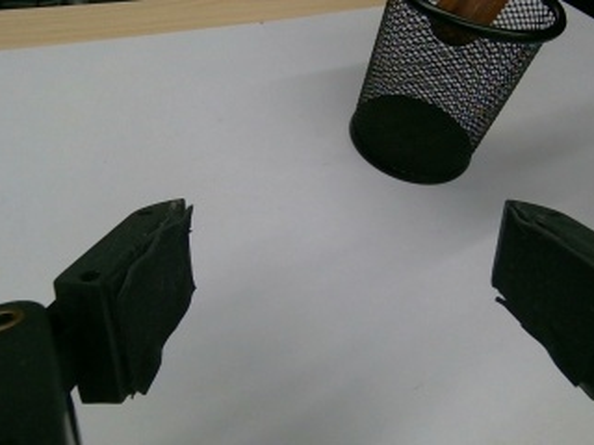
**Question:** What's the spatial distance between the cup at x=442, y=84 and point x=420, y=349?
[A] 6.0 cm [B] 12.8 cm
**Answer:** [B]

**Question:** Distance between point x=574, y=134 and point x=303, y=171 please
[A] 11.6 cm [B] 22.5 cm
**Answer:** [B]

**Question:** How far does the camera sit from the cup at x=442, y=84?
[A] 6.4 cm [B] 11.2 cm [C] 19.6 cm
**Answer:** [C]

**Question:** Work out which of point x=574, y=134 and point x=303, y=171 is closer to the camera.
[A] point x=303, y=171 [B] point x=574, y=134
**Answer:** [A]

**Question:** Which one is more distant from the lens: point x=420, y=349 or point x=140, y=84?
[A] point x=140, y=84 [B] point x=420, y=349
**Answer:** [A]

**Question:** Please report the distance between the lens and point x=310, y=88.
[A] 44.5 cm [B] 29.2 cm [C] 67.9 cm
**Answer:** [B]

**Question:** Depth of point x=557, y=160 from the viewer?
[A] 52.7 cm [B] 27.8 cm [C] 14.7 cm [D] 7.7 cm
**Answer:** [B]

